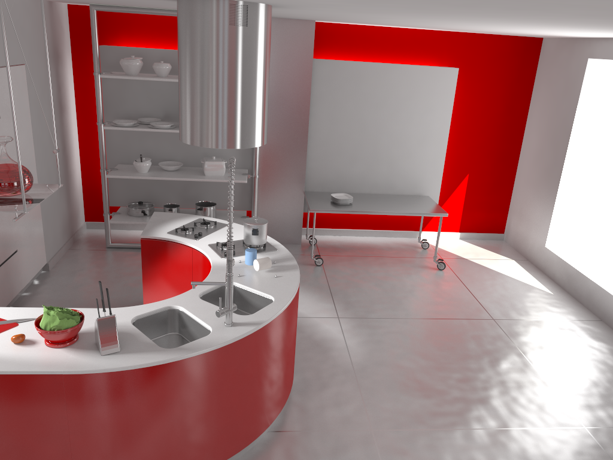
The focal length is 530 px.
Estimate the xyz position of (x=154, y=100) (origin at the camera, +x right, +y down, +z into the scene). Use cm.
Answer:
(-169, -144, 593)

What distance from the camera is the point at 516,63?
21.2 ft

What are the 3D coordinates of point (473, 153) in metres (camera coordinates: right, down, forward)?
(2.14, -0.98, 6.79)

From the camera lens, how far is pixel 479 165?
22.5ft

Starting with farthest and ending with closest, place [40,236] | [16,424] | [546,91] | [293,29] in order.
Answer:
[546,91], [293,29], [40,236], [16,424]

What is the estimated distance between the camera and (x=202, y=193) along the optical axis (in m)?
6.34

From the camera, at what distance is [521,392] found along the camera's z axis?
400 cm

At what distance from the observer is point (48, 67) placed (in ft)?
8.12

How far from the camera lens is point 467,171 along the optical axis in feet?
22.5

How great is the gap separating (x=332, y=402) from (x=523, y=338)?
2055mm

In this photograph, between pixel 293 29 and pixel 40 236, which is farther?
pixel 293 29

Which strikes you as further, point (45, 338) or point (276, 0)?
point (276, 0)

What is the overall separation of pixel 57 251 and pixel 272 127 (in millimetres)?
2705

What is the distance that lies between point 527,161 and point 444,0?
477cm

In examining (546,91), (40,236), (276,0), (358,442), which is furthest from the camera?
(546,91)

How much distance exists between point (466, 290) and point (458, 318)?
2.30ft

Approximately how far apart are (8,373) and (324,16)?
12.2 ft

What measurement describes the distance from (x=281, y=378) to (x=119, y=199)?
3.79m

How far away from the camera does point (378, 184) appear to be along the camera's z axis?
6.50 meters

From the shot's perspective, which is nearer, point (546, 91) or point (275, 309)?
point (275, 309)

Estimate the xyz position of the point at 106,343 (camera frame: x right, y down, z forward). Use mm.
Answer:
(-984, 557, 2608)

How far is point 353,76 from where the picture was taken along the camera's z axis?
604 cm

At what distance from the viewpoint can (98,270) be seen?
5540 mm
